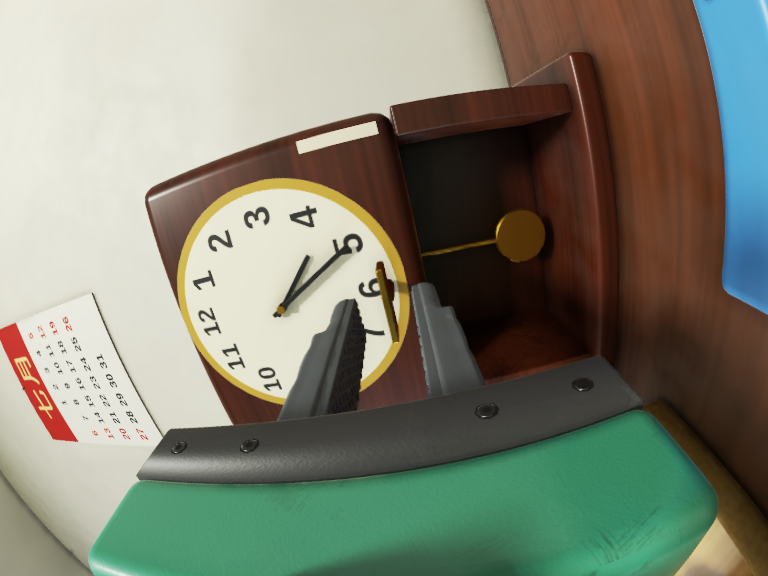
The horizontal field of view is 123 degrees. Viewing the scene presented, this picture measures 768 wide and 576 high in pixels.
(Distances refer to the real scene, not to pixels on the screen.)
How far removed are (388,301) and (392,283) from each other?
0.115 feet

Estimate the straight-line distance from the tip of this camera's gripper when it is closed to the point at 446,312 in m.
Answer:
0.052

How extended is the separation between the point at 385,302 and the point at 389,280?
3.8 centimetres

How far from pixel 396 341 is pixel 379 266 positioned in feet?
0.141

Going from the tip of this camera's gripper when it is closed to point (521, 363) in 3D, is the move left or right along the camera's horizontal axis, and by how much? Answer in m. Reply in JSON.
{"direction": "right", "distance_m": 0.106}

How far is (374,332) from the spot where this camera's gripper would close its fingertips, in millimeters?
61

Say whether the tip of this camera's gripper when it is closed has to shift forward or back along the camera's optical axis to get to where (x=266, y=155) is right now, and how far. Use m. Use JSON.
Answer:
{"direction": "forward", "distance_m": 0.021}

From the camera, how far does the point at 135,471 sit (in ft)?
1.848

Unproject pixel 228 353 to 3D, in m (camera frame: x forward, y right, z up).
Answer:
(0.251, -0.118, -0.050)

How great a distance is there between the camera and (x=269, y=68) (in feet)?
1.111

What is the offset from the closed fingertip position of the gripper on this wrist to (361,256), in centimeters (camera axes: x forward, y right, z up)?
(4.1, -1.7, 3.3)

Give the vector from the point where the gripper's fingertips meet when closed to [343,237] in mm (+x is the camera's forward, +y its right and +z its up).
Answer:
(37, -28, 44)

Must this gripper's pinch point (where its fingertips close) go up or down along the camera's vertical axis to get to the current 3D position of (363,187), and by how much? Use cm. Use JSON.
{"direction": "up", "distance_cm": 7.4}

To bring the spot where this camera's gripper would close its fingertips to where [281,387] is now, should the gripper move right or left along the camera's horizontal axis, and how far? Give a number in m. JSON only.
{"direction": "left", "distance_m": 0.081}

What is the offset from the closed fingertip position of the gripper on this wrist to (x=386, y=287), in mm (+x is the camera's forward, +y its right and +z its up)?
(4, -1, 13)

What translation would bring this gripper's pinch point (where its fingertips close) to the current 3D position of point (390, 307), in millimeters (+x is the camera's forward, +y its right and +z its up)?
(7, 1, 2)

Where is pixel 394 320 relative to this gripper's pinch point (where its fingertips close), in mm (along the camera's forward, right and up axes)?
(10, 3, -5)

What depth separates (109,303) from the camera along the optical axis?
436 mm

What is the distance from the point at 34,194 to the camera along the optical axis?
0.378 metres

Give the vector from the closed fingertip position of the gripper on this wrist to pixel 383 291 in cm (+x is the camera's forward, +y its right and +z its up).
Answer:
(0.4, -0.3, 1.1)
